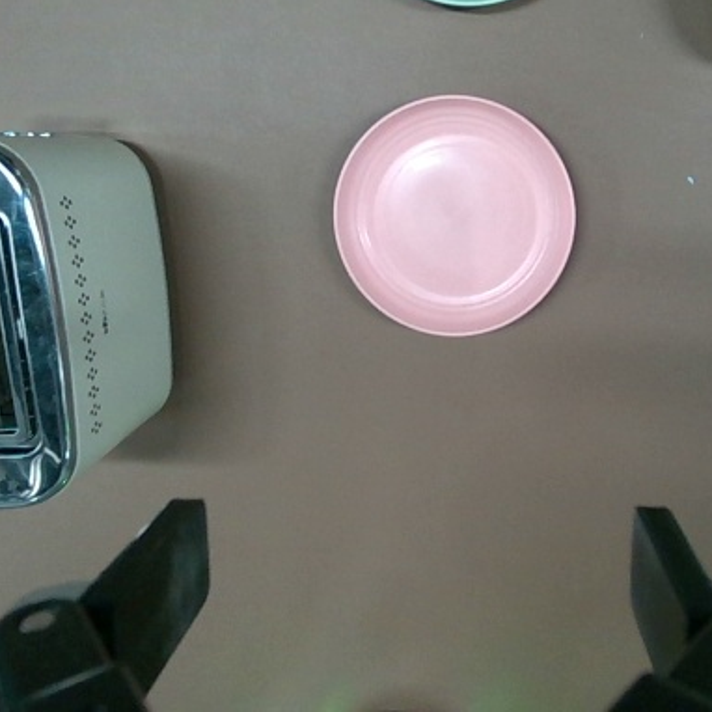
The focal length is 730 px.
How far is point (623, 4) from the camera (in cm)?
57.8
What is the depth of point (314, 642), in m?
0.684
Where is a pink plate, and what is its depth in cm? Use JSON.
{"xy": [453, 213], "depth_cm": 61.2}
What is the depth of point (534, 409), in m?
0.638
